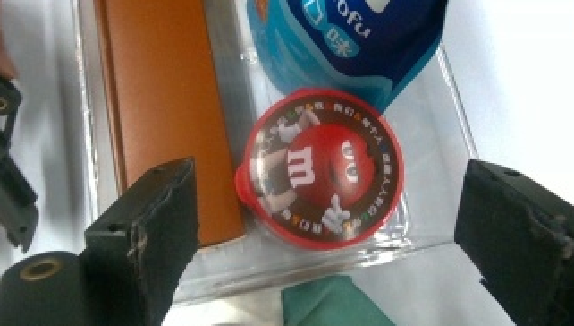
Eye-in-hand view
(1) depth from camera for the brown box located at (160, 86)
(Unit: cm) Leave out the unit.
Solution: 17.0
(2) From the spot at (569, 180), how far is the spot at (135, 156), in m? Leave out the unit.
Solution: 0.269
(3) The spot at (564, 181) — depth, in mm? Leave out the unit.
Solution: 256
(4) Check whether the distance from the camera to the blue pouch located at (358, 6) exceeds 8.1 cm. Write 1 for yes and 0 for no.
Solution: 1
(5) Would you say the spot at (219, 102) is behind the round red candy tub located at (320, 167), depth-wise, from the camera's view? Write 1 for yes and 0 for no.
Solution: 1
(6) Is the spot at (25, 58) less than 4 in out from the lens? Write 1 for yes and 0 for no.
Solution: 0
